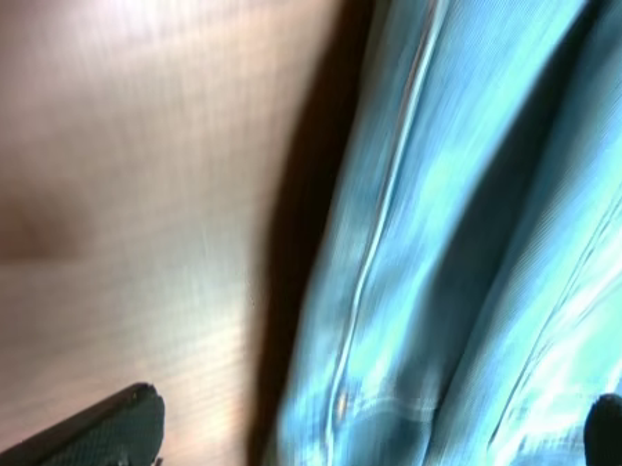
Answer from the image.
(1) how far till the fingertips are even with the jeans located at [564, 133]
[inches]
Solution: I'd say 2.7 in.
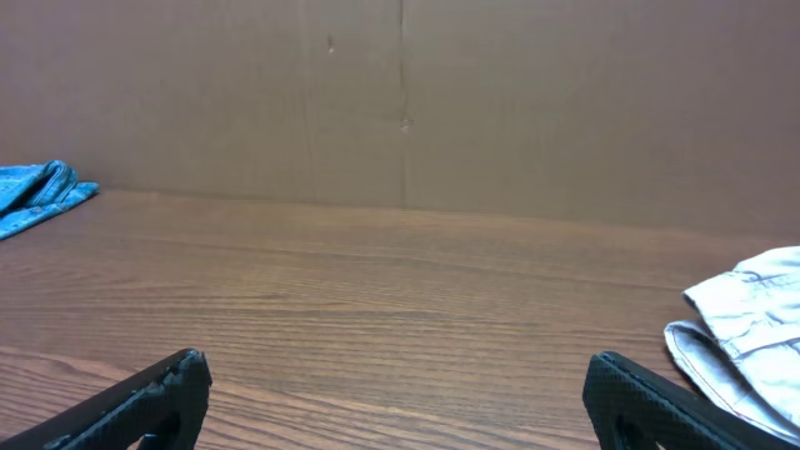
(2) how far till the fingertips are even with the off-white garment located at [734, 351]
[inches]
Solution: I'd say 6.3 in.
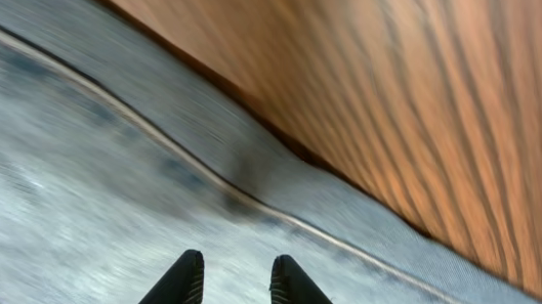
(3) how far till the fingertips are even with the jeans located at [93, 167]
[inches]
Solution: I'd say 1.1 in.
